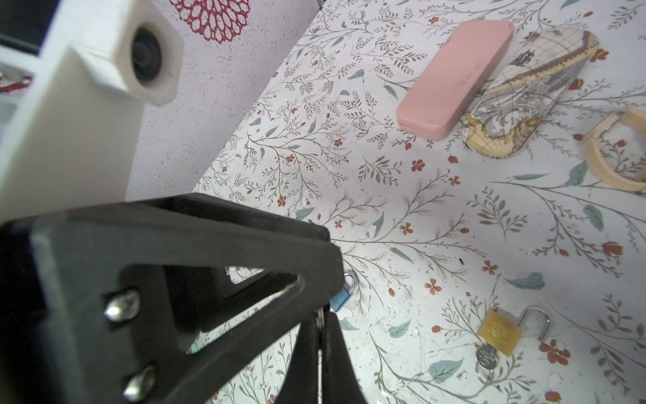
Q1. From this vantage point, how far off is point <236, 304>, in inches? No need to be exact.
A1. Roughly 4 in.

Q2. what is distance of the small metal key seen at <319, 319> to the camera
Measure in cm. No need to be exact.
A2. Roughly 9 cm.

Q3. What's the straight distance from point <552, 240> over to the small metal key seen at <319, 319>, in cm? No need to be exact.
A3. Roughly 24 cm.

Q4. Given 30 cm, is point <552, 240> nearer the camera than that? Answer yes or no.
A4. Yes.

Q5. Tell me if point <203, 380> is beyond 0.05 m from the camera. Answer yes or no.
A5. Yes.

